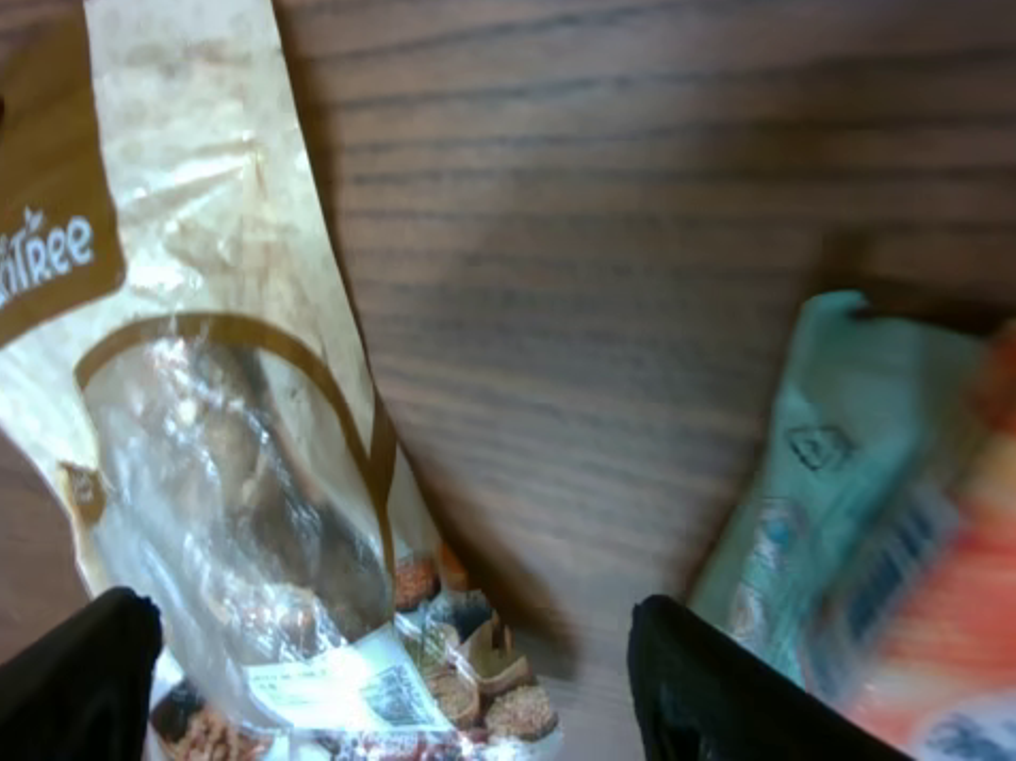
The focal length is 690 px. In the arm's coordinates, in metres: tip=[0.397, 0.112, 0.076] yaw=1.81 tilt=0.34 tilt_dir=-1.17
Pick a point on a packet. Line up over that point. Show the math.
Packet: at (99, 218)
Where the gripper would land: (522, 371)
Error right in the picture ≈ -0.095 m
Error up in the picture ≈ 0.033 m
Picture right, in the arm's axes = (cos(yaw), sin(yaw)) = (cos(1.81), sin(1.81)) = (-0.237, 0.972)
Picture up, in the arm's axes = (-sin(yaw), cos(yaw)) = (-0.972, -0.237)
Move = error right · picture right + error up · picture up = -0.095 · (-0.237, 0.972) + 0.033 · (-0.972, -0.237) = (-0.010, -0.100) m
Target = tip + move = (0.397, 0.112) + (-0.010, -0.100) = (0.387, 0.012) m
Length of the move = √((-0.010)² + (-0.100)²) = 0.100 m
Lined up before moving (within 0.02 m)? 0.100 ≥ 0.02, so no
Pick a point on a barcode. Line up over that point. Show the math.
Barcode: at (392, 695)
Where the gripper would land: (522, 371)
Error right in the picture ≈ -0.019 m
Error up in the picture ≈ -0.080 m
Picture right, in the arm's axes = (cos(yaw), sin(yaw)) = (cos(1.81), sin(1.81)) = (-0.237, 0.972)
Picture up, in the arm's axes = (-sin(yaw), cos(yaw)) = (-0.972, -0.237)
Move = error right · picture right + error up · picture up = -0.019 · (-0.237, 0.972) + (-0.080) · (-0.972, -0.237) = (0.082, 0.000) m
Target = tip + move = (0.397, 0.112) + (0.082, 0.000) = (0.479, 0.112) m
Length of the move = √(0.082² + 0.000²) = 0.082 m
Lined up before moving (within 0.02 m)? 0.082 ≥ 0.02, so no
